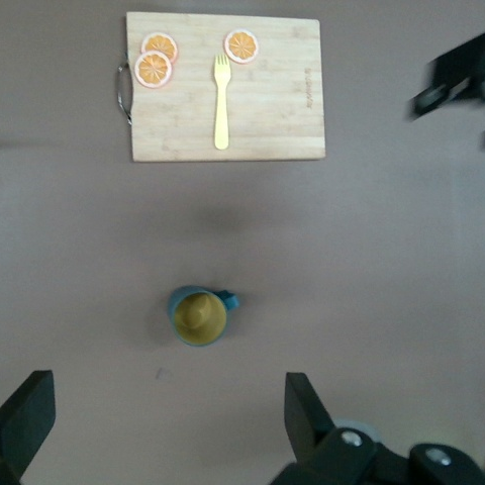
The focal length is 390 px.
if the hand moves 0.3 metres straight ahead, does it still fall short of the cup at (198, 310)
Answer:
yes
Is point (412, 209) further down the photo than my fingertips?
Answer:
no
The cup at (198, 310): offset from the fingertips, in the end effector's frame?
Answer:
0.016 metres right, 0.077 metres down, 0.443 metres forward
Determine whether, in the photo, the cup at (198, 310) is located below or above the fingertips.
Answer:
above
